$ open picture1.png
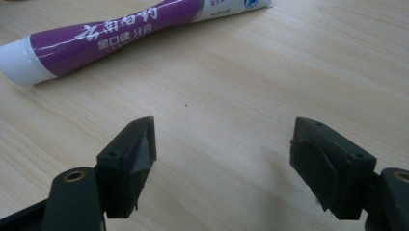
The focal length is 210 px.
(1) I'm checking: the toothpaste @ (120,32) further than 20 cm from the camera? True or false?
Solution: False
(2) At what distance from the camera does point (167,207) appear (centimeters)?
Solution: 11.1
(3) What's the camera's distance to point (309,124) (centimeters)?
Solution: 8.3
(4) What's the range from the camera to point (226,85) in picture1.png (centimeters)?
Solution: 14.3
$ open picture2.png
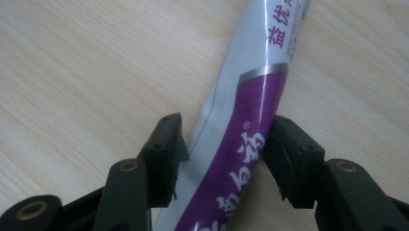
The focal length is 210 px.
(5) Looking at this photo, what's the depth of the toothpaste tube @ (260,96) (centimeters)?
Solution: 8.0
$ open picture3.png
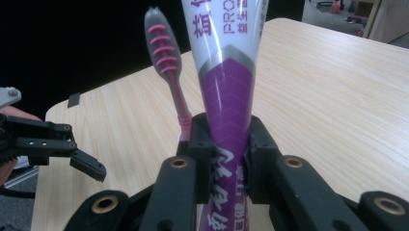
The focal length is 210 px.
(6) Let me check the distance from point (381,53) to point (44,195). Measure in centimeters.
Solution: 54.9
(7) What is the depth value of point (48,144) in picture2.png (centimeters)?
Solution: 12.6
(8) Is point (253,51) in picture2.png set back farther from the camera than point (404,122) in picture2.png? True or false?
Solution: False
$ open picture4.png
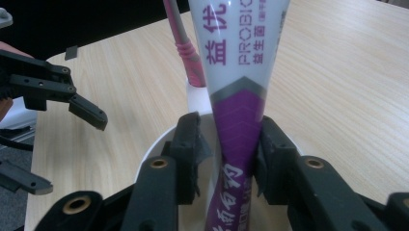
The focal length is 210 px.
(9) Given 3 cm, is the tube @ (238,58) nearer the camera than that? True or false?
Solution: False
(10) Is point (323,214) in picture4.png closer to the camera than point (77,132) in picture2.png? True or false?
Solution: True
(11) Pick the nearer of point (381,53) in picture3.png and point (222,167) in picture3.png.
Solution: point (222,167) in picture3.png
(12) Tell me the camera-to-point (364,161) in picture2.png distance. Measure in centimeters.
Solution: 11.3
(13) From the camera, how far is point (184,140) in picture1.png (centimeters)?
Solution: 12.7
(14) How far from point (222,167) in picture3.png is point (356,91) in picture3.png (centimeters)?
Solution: 30.5
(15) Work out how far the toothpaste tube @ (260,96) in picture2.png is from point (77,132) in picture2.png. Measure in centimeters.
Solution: 10.9
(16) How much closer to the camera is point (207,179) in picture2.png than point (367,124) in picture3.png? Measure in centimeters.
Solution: 17.0
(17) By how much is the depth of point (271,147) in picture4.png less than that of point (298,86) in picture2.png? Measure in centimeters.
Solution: 4.4
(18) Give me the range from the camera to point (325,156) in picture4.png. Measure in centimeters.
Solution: 19.3
